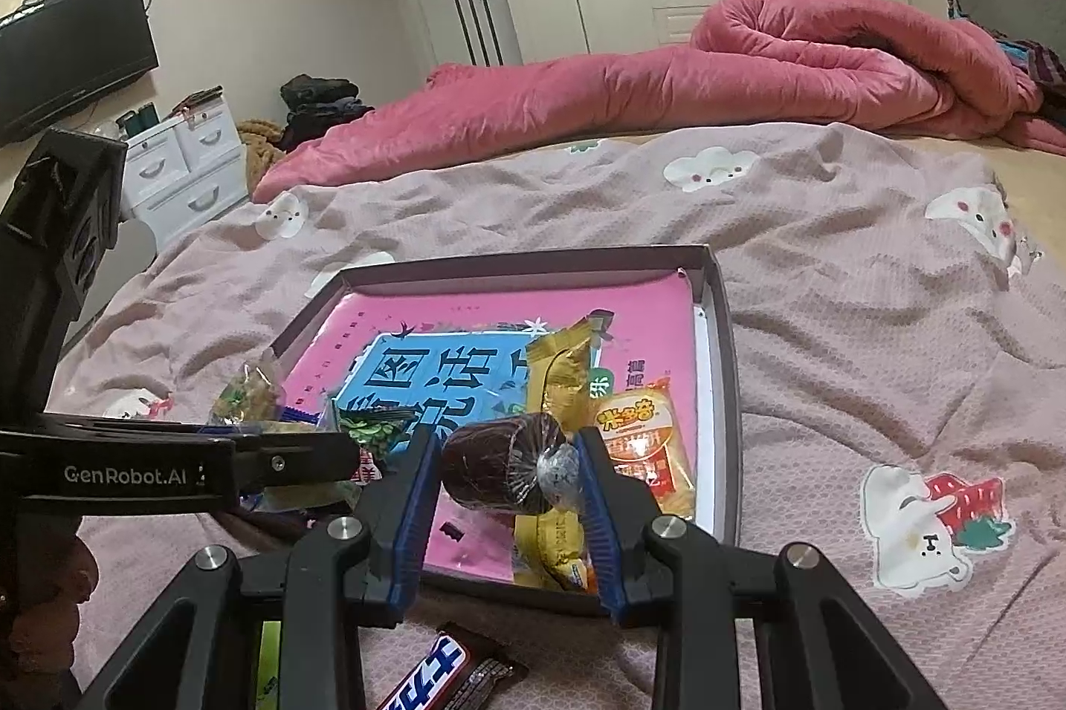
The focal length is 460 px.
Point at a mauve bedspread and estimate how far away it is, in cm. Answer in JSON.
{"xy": [879, 454], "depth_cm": 16.0}
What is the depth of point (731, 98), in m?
0.566
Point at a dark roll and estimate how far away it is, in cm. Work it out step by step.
Pixel: (490, 461)
Edges: (498, 511), (505, 417)
Size in pixels = sqrt((505 - 498)^2 + (511 - 417)^2) = 94 px
Physical size: about 2.4 cm
Distance = focal length * physical size / size in pixels = 460 * 2.4 / 94 = 11.7 cm
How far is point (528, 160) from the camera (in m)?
0.517
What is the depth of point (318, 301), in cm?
35.6
